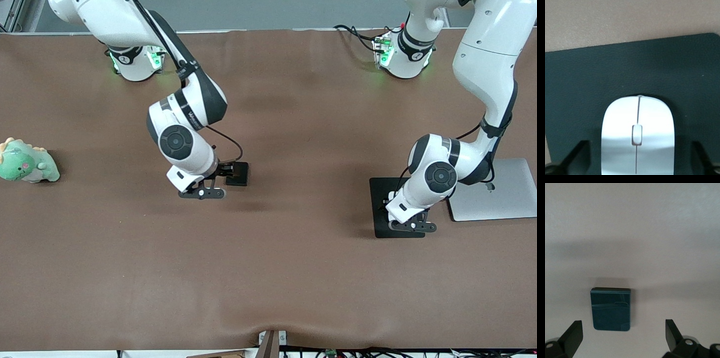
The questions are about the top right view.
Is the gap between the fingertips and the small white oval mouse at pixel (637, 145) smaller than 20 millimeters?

No.

